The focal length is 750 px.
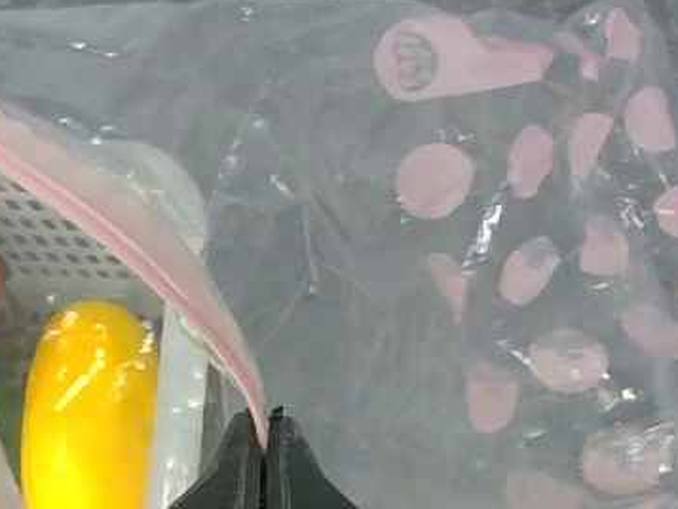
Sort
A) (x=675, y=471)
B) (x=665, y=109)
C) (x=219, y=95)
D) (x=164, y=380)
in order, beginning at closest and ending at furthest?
(x=164, y=380), (x=675, y=471), (x=665, y=109), (x=219, y=95)

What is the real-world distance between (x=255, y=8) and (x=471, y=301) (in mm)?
198

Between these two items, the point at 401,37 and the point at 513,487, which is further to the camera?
the point at 401,37

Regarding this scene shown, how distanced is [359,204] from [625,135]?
0.13 m

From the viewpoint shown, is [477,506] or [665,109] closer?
[477,506]

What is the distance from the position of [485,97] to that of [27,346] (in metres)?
0.25

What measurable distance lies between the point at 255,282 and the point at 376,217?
68mm

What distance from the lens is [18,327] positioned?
331 mm

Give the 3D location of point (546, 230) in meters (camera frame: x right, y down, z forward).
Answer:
(0.096, -0.010, 0.359)

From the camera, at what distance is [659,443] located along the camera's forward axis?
326mm

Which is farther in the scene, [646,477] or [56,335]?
[646,477]

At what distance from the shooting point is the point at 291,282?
1.198 ft

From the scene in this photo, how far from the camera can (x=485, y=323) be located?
351mm

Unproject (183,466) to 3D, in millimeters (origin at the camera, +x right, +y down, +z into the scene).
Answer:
(-53, 71, 242)

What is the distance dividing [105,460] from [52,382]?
0.127ft

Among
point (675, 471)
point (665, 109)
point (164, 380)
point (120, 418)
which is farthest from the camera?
point (665, 109)

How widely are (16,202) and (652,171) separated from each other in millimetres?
289

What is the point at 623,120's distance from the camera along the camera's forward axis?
0.37m

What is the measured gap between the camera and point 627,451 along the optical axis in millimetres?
326

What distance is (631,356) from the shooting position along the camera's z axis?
1.110 ft

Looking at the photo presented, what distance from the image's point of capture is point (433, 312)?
355 millimetres

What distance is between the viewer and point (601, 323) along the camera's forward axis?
34.4 centimetres

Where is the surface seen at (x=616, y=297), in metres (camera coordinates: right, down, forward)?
(0.125, 0.020, 0.347)
